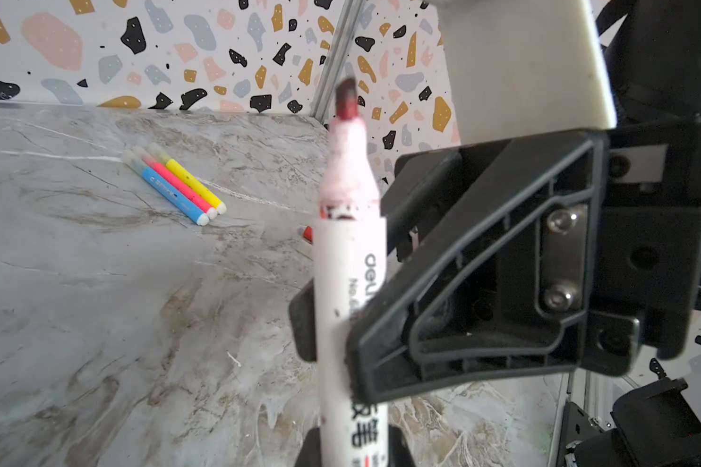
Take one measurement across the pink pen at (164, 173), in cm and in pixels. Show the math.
Physical size ≈ 13.6 cm
Edge pixels: (133, 147), (215, 216)
Size in the image = √((215 − 133)² + (216 − 147)²) = 107 px
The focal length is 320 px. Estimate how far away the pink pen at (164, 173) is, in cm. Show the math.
Distance from the camera = focal length × physical size ÷ size in the image = 320 × 13.6 ÷ 107 = 40.7 cm
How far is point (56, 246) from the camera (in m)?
0.29
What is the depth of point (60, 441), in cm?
20.9
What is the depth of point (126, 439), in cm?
22.5
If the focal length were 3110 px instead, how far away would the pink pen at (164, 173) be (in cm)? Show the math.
Distance from the camera = focal length × physical size ÷ size in the image = 3110 × 13.6 ÷ 107 = 395.3 cm
